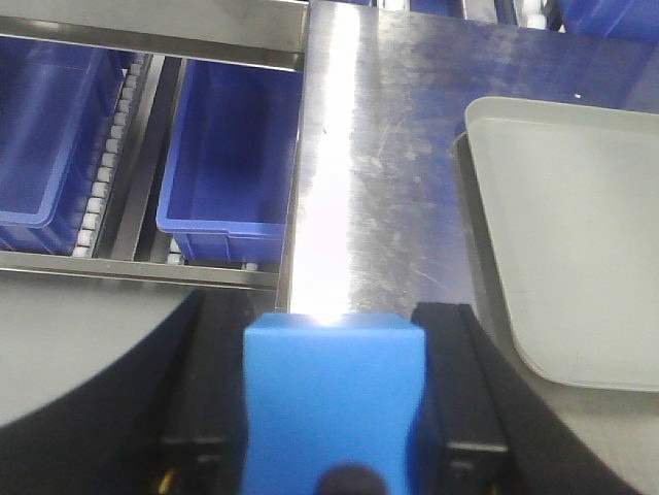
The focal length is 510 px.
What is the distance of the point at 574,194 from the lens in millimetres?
375

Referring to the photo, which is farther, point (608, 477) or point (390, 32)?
point (390, 32)

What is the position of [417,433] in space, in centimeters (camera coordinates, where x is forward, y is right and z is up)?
(8.5, 1.6, -3.5)

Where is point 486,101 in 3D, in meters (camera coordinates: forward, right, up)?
(0.414, 0.134, 0.099)

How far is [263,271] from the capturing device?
39.52 inches

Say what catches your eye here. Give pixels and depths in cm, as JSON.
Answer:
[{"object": "blue block", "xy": [332, 377], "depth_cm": 8.7}, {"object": "steel bench", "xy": [382, 154], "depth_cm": 38.4}]

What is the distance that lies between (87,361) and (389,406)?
3.668 feet

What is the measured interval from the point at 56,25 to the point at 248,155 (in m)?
0.607

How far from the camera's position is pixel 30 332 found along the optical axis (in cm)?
108.7

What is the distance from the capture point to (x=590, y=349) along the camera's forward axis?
305mm

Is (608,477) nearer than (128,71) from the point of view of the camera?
Yes

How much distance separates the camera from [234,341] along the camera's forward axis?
91 millimetres

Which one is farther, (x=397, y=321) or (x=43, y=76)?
(x=43, y=76)

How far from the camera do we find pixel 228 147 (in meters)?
1.114

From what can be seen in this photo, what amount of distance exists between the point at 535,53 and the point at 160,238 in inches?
31.05

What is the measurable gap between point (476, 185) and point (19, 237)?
31.98 inches

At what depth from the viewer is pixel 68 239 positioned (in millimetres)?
952

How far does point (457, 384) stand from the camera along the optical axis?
0.276 feet
